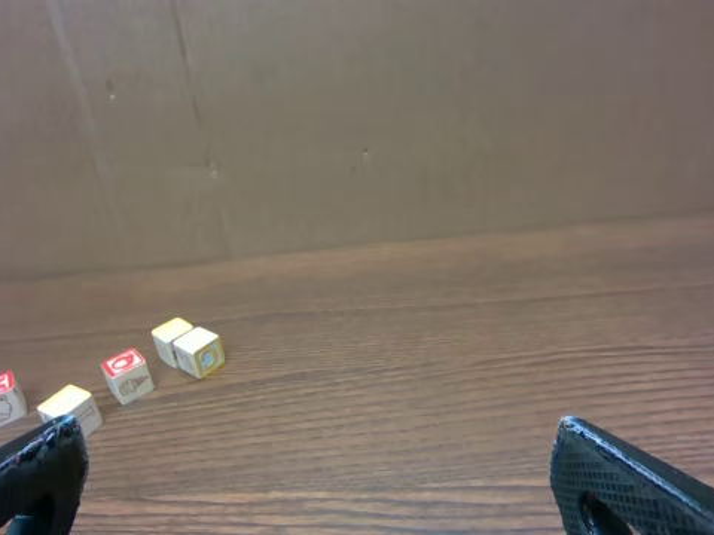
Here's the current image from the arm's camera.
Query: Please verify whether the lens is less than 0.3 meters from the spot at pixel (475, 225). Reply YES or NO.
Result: NO
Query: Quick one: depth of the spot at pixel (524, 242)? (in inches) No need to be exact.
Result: 23 inches
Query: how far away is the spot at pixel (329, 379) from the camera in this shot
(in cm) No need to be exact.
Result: 40 centimeters
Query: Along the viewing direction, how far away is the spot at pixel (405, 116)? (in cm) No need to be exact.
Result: 58 centimeters
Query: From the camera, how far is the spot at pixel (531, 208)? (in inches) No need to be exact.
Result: 25 inches
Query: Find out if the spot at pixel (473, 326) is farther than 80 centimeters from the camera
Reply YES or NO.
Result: NO
